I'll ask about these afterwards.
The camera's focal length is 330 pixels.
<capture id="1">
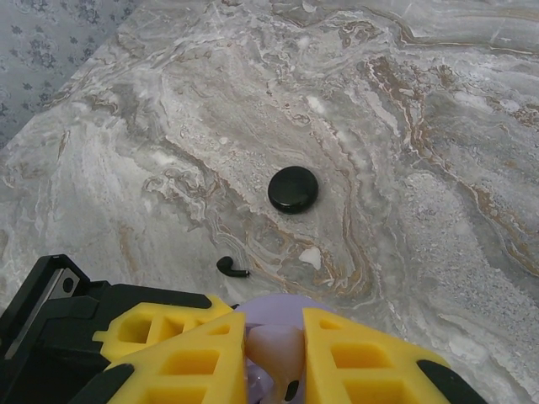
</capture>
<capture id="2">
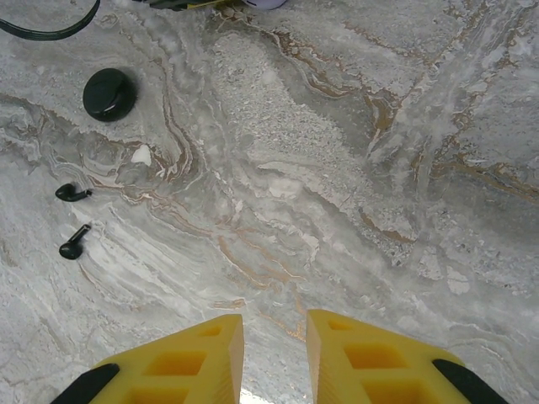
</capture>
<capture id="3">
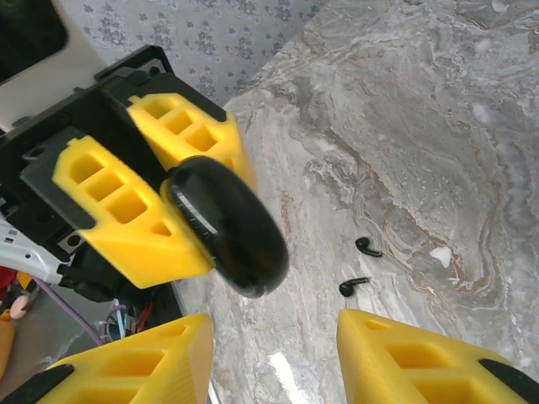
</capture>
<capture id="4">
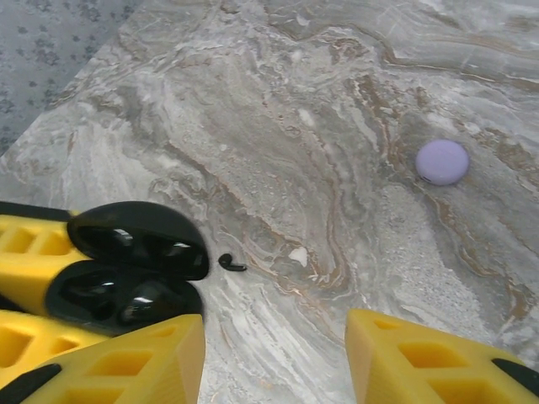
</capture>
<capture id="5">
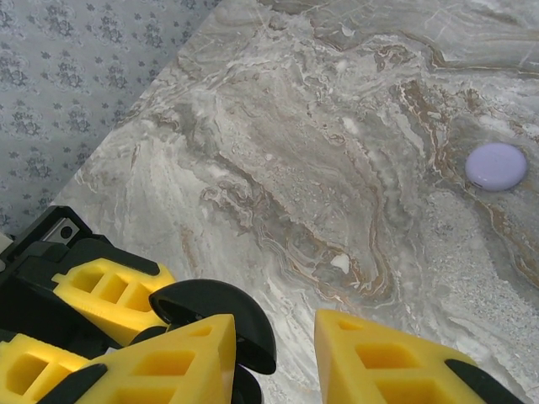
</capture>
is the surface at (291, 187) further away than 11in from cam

yes

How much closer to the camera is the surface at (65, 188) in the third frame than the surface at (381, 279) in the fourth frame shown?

8.3in

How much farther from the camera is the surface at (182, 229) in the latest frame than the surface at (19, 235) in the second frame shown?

5.6in

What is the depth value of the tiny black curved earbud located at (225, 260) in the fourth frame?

approx. 14.1in

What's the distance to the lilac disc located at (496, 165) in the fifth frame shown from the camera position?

approx. 12.2in

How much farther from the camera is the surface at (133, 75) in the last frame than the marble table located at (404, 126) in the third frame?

10.0in

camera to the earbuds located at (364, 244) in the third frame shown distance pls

approx. 14.4in

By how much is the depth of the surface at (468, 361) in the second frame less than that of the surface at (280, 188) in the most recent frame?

9.2in

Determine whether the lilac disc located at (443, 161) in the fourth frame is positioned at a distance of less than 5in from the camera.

no

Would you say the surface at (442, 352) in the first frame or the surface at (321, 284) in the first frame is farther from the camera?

the surface at (321, 284) in the first frame

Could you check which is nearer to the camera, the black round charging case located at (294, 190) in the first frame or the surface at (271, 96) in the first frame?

the black round charging case located at (294, 190) in the first frame

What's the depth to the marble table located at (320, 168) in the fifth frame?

approx. 16.1in

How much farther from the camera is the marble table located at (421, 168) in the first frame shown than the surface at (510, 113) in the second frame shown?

3.9in

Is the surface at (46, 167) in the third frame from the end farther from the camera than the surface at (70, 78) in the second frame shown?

no

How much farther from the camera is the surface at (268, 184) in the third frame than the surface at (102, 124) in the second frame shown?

7.9in

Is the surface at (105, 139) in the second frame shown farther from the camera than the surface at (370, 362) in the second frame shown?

yes

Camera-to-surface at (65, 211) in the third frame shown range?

approx. 4.1in

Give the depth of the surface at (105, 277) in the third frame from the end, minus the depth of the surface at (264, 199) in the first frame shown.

4.2in

